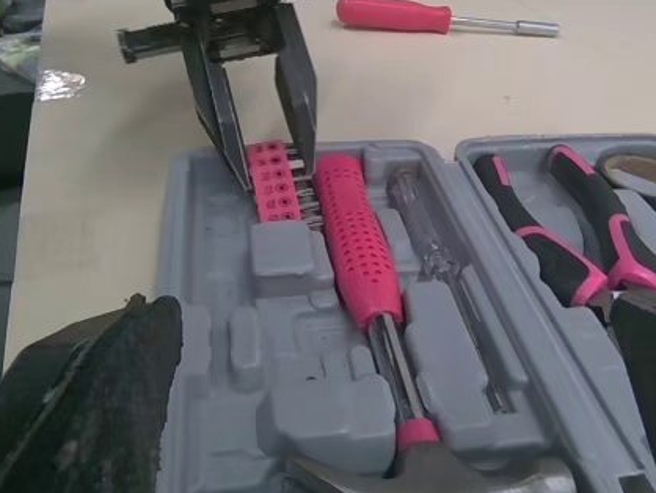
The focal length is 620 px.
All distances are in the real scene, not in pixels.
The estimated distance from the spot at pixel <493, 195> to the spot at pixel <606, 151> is 8.4 centimetres.
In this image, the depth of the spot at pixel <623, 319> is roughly 9.5 centimetres.
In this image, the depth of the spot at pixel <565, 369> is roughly 18.4 centimetres.
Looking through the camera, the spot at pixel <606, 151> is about 30.1 centimetres away.
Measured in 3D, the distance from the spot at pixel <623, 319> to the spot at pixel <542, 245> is 14.1 centimetres.
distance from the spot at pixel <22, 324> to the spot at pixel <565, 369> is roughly 18.0 centimetres
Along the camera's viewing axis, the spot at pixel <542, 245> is 23.1 centimetres out.
